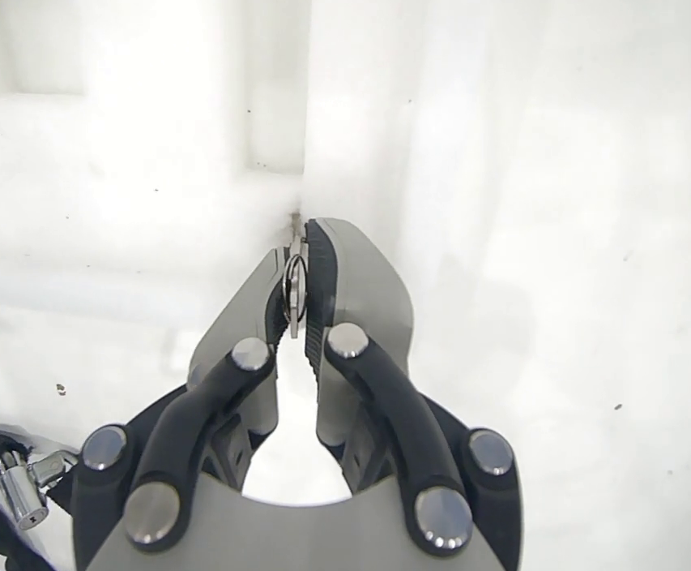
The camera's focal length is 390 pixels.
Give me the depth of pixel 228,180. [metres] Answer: 0.129 metres
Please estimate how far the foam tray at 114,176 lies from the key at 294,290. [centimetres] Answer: 8.2 centimetres
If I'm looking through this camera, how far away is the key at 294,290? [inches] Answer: 4.4 inches
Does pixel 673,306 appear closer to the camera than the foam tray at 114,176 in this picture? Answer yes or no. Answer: No
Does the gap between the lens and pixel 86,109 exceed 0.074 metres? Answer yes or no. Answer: Yes
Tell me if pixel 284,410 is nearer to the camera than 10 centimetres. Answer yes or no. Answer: No
